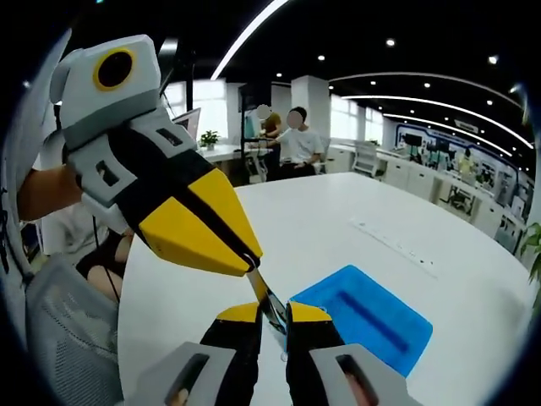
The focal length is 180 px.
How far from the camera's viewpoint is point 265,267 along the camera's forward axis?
12.61 inches

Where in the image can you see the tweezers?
[269, 303]

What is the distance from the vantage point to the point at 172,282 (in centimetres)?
27.1

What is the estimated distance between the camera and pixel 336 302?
23.9 centimetres

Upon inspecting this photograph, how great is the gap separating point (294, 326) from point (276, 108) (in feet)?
14.975

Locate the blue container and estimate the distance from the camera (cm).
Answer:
[406,325], 15.1 cm

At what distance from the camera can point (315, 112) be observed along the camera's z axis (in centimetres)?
326.2

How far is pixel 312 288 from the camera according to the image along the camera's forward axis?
0.686ft

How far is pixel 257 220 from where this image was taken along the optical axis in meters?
0.485

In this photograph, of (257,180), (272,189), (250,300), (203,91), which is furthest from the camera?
(203,91)

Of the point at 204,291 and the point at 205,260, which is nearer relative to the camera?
the point at 205,260

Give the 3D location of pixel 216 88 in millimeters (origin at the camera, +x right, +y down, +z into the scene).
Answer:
(-1287, -2866, 3169)

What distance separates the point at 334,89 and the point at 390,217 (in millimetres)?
4753

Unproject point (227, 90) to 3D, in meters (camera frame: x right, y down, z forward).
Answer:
(-1.051, -2.848, 3.302)

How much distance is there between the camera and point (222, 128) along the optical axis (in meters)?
3.595

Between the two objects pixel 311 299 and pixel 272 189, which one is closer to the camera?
pixel 311 299

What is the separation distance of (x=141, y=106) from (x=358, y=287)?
0.320 meters

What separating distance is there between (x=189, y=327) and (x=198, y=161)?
9.33 inches

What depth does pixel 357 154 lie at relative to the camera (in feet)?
8.395
